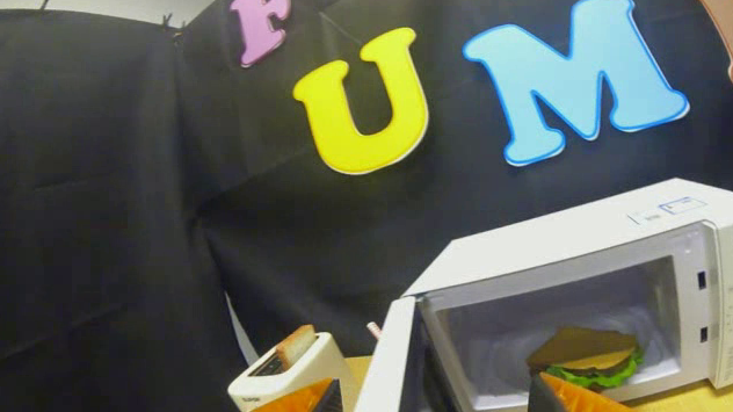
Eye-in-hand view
In terms of depth, which comes first from the camera: the spot at 674,152 or the spot at 333,295?
(1) the spot at 674,152
(2) the spot at 333,295
Answer:
1
nearer the camera? the spot at 140,151 or the spot at 668,223
(1) the spot at 140,151
(2) the spot at 668,223
Answer:
2
what depth is the spot at 146,129 at
(1) 88.7cm
(2) 676.7cm
(3) 174.7cm
(4) 343.8cm
Answer:
1
What's the as-the-crow-flies distance from the spot at 333,295 to the spot at 674,152?
(1) 16.7cm
(2) 168.3cm
(3) 77.9cm
(4) 36.1cm
Answer:
3
how far away is the spot at 668,223 from the spot at 146,129
(1) 205.2cm
(2) 110.8cm
Answer:
2
how about the spot at 300,113, is it farther than 150cm from the camera
(1) No
(2) Yes
Answer:
1
What's the camera's distance to the spot at 411,194?
(1) 74.2cm
(2) 144.3cm
(3) 280.8cm
(4) 38.1cm
Answer:
1
